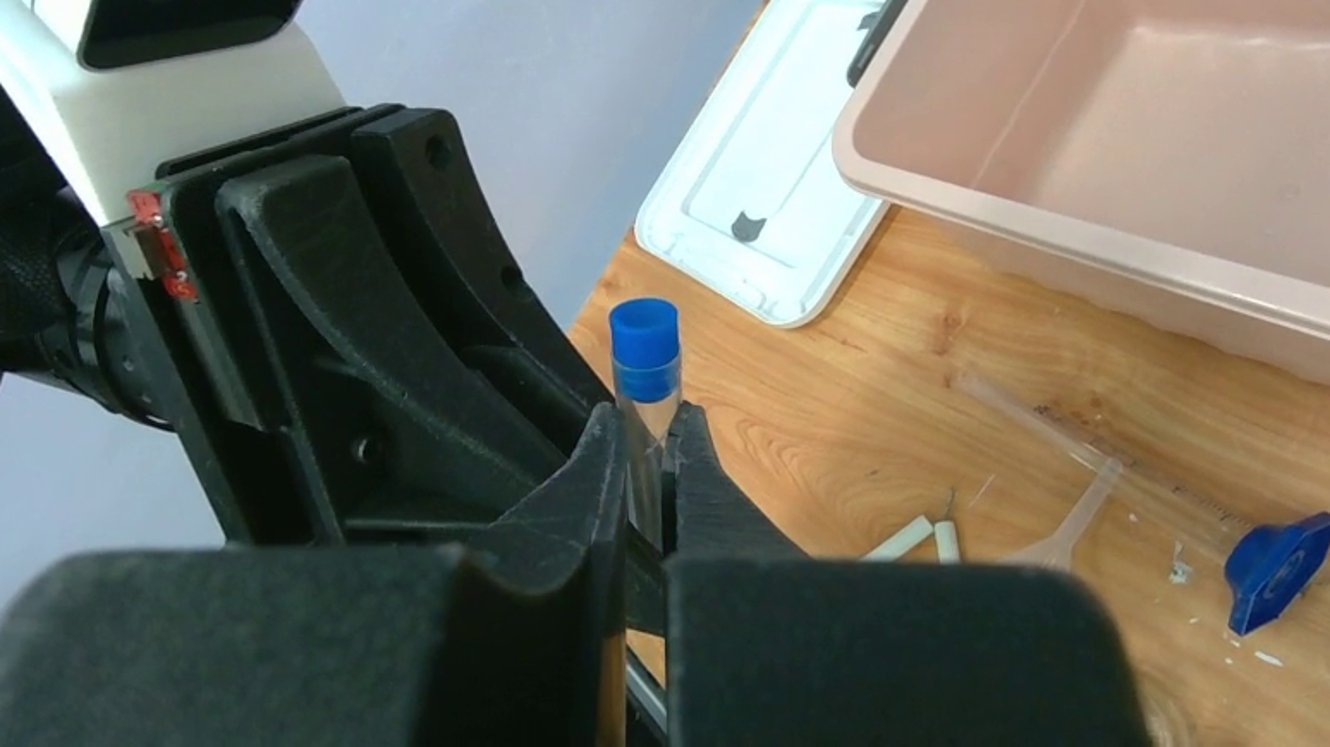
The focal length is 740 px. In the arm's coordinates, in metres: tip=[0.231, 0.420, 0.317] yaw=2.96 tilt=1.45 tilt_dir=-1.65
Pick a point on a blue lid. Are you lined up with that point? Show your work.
Blue lid: at (1277, 557)
Where the gripper would land, going straight down: (1063, 626)
Error right in the picture ≈ 0.091 m
Error up in the picture ≈ 0.009 m
Picture right, in the arm's axes = (cos(yaw), sin(yaw)) = (cos(2.96), sin(2.96)) = (-0.984, 0.181)
Picture up, in the arm's axes = (-sin(yaw), cos(yaw)) = (-0.181, -0.984)
Move = error right × picture right + error up × picture up = 0.091 × (-0.984, 0.181) + 0.009 × (-0.181, -0.984) = (-0.091, 0.008) m
Goal = tip + move = (0.231, 0.420) + (-0.091, 0.008) = (0.140, 0.428) m
Length of the move = √((-0.091)² + 0.008²) = 0.091 m
Lined up (within 0.02 m)? 0.091 ≥ 0.02, so no
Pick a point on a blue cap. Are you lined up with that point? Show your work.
Blue cap: at (645, 318)
Where the gripper would land, going straight down: (1063, 626)
Error right in the picture ≈ 0.015 m, after correcting for the viewing angle (in raw pixels, the point is left of the landing spot)
Error up in the picture ≈ 0.010 m
Picture right, in the arm's axes = (cos(yaw), sin(yaw)) = (cos(2.96), sin(2.96)) = (-0.984, 0.181)
Picture up, in the arm's axes = (-sin(yaw), cos(yaw)) = (-0.181, -0.984)
Move = error right × picture right + error up × picture up = 0.015 × (-0.984, 0.181) + 0.010 × (-0.181, -0.984) = (-0.017, -0.007) m
Goal = tip + move = (0.231, 0.420) + (-0.017, -0.007) = (0.214, 0.413) m
Length of the move = √((-0.017)² + (-0.007)²) = 0.018 m
Lined up (within 0.02 m)? 0.018 < 0.02, so yes
